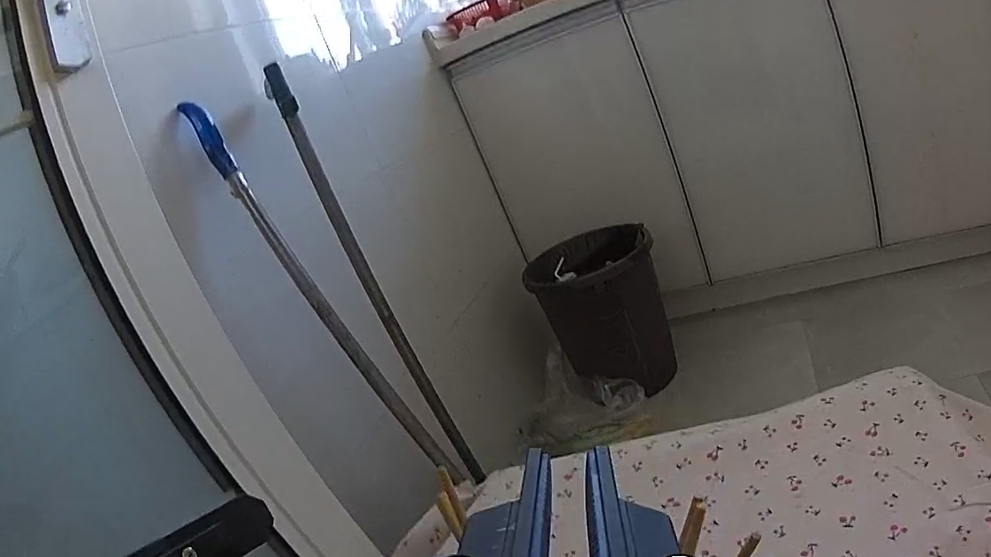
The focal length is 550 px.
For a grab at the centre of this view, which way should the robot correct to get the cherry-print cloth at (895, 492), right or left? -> Right.
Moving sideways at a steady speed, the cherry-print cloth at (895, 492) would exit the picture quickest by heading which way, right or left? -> Right.
